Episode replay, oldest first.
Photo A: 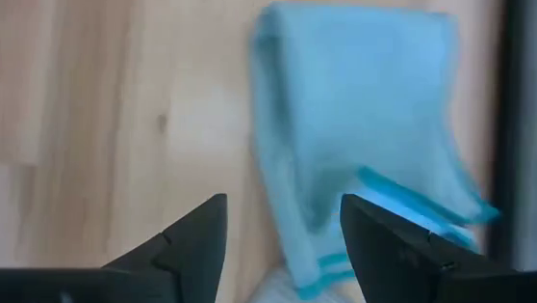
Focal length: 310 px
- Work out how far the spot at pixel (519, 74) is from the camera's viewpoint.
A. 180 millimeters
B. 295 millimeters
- B.
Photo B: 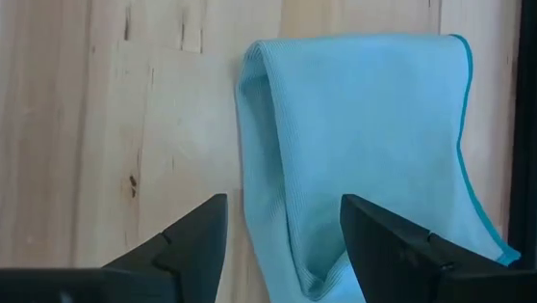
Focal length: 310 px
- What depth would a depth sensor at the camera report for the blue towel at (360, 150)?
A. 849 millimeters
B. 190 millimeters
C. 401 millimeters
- B.
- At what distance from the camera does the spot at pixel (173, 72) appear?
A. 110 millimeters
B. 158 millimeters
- B.
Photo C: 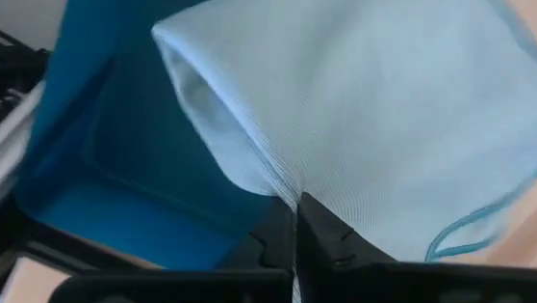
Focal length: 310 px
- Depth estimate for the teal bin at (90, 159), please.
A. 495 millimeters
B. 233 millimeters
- B.
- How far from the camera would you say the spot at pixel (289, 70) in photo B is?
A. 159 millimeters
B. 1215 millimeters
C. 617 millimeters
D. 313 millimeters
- A.
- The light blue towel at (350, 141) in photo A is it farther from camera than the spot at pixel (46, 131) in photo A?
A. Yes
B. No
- A.
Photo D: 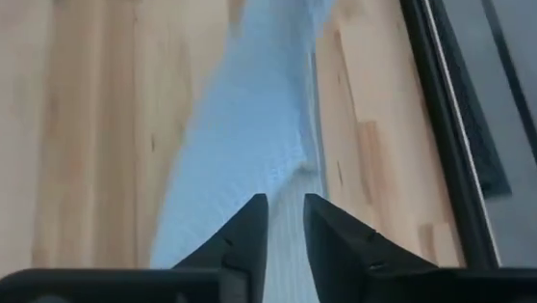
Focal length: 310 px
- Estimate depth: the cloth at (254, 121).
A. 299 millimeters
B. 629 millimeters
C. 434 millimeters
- A.
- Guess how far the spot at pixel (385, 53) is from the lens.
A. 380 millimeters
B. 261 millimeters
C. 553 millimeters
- A.
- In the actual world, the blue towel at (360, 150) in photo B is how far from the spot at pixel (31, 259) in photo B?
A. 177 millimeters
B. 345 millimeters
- A.
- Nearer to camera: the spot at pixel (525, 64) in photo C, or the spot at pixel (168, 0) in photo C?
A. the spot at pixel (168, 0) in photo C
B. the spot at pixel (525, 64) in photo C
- A.
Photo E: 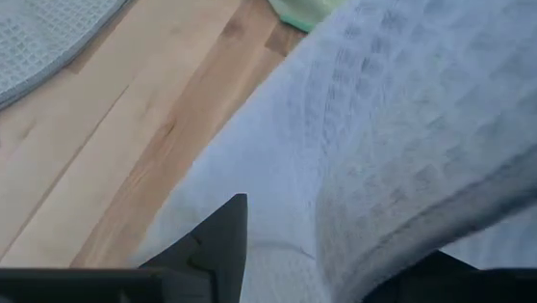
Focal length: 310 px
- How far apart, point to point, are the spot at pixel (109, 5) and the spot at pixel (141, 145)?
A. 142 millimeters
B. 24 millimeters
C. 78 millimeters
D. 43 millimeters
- A.
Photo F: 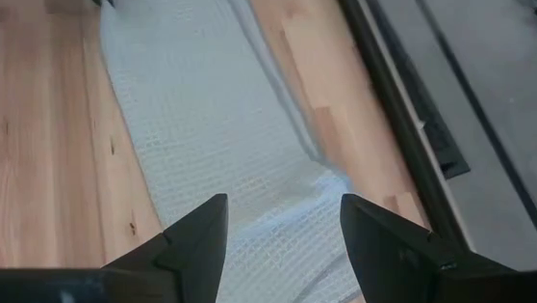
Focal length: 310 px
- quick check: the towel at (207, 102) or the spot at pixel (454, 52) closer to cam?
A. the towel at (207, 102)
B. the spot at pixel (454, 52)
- A.
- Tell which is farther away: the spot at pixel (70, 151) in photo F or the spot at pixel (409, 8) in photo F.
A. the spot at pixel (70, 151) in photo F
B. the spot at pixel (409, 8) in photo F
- B.
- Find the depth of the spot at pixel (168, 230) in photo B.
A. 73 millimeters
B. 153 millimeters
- A.
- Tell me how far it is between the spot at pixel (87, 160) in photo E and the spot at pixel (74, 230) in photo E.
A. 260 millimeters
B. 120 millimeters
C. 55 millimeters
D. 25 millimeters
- C.
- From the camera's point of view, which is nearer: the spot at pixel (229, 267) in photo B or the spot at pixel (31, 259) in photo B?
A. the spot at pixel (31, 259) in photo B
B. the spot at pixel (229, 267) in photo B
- A.
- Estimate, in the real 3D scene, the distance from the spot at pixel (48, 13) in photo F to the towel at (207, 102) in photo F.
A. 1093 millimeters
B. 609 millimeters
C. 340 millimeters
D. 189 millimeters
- D.
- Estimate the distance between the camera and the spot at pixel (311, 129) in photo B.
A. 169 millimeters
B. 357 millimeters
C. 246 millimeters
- A.
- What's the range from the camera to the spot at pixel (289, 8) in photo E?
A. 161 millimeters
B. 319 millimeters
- B.
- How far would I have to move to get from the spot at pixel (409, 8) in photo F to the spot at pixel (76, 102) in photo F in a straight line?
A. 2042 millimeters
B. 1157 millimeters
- A.
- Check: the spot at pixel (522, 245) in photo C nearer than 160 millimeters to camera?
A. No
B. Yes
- A.
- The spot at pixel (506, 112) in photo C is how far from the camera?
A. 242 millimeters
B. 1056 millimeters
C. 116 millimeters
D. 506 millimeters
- A.
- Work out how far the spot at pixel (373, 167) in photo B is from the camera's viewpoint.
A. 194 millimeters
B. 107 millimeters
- A.
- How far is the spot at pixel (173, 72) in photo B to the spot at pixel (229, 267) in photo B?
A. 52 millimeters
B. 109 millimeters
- B.
